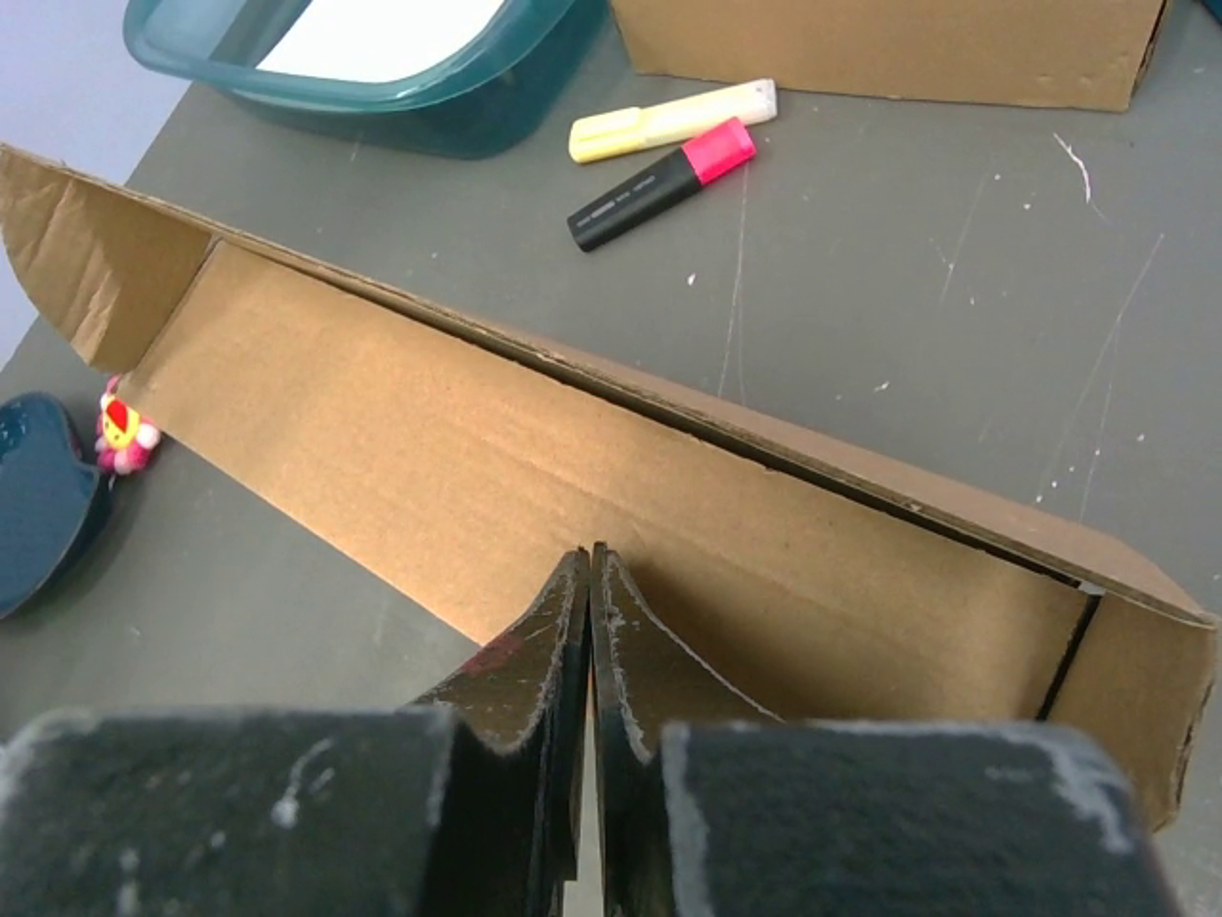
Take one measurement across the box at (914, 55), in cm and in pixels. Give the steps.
Real size ~ 25.6 cm
Endpoints: (631, 55), (1150, 55)
Size in the image = 1150 - 631 = 519 px
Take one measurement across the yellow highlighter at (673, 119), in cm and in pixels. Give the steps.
Real size ~ 11.6 cm
Endpoints: (569, 144), (776, 96)
Size in the image = sqrt((776 - 569)**2 + (144 - 96)**2) = 212 px
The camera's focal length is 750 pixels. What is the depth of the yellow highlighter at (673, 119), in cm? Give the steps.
Depth = focal length * real size / size in the image = 750 * 11.6 / 212 = 41.0 cm
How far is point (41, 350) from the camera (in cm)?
57.5
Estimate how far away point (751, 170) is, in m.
0.394
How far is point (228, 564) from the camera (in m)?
0.429
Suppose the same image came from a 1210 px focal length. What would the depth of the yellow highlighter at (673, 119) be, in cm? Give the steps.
Depth = focal length * real size / size in the image = 1210 * 11.6 / 212 = 66.2 cm
